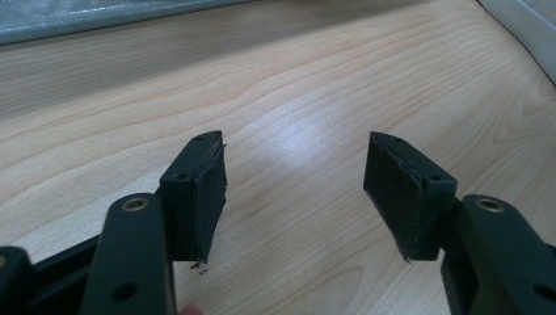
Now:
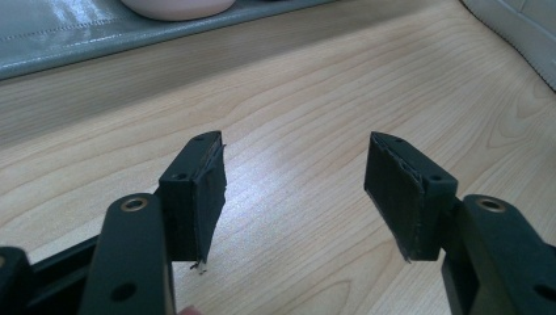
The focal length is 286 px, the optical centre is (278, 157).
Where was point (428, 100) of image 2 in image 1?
[438, 91]
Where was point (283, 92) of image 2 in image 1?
[297, 75]
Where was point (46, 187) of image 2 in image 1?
[53, 160]
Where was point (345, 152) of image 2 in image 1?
[358, 140]
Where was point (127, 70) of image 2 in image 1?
[137, 42]
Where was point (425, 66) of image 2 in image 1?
[436, 57]
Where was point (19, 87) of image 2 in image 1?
[21, 53]
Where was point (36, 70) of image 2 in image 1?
[39, 36]
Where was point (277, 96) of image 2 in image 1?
[290, 79]
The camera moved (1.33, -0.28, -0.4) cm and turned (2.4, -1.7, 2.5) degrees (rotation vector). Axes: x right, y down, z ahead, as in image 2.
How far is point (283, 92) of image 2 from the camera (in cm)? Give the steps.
In image 1: (297, 75)
Lens distortion: small
Corrected for the turn = (297, 75) rotated by (-2.4, 1.7, -2.5) degrees = (302, 87)
Disparity in x = 302 - 283 = 19 px
Pixels from centre = 302 - 278 = 24 px
Depth = (focal length * move right - pixels from centre * move ahead) / disparity = (286 * 1.33 - 24 * (-0.4)) / 19 = (380.38 - (-9.6)) / 19 = 389.98 / 19 = 20.5 cm
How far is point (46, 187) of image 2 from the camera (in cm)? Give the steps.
In image 1: (53, 160)
Lens distortion: small
Corrected for the turn = (53, 160) rotated by (-2.4, 1.7, -2.5) degrees = (67, 181)
Disparity in x = 67 - 46 = 21 px
Pixels from centre = 67 - 278 = -211 px
Depth = (focal length * move right - pixels from centre * move ahead) / disparity = (286 * 1.33 - (-211) * (-0.4)) / 21 = (380.38 - 84.4) / 21 = 295.98 / 21 = 14.1 cm
